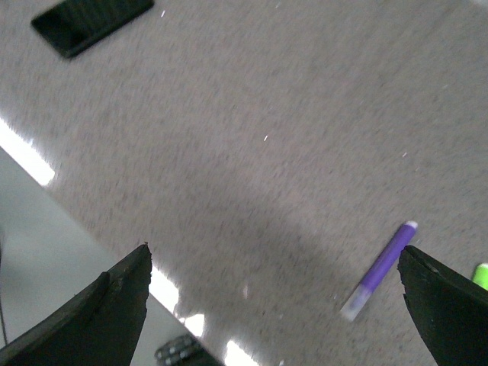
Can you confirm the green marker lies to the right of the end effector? yes
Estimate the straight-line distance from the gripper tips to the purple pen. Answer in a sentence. Distance from the claw tips to the purple pen is estimated at 25.6cm.
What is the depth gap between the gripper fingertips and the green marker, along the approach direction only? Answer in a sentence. Along where the gripper points, the separation between its tips and the green marker is 16.8cm.
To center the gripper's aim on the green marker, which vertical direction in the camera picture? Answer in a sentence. To point straight at the green marker, the robot's hand shifts in its camera picture down.
